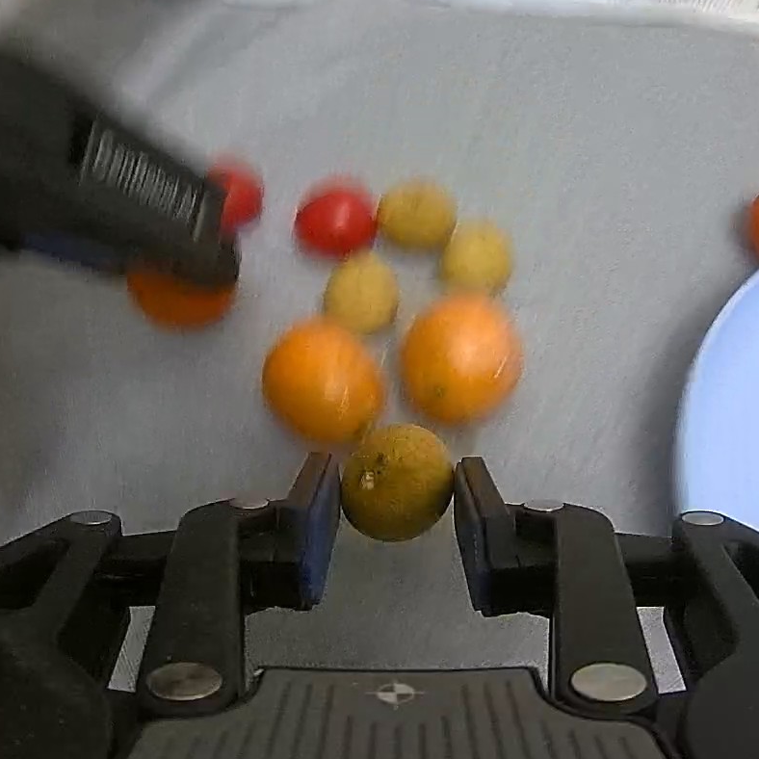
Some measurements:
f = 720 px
- Turn the image a quarter turn counterclockwise. Which of the small yellow fruit at column 417, row 212 or the yellow-green fruit at column 396, row 482 would then be further right?
= the yellow-green fruit
- Were the photo printed and hung upside down on a wall, which of the yellow-green fruit at column 396, row 482 or the small yellow fruit at column 417, row 212 would be seen nearer the ceiling?
= the yellow-green fruit
